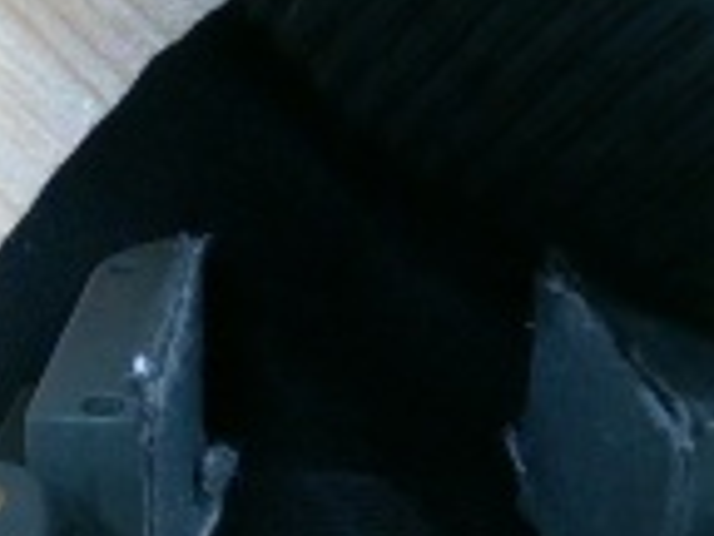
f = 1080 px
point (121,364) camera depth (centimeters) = 7
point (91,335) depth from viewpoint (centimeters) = 8
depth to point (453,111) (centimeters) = 8
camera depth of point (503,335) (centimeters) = 10
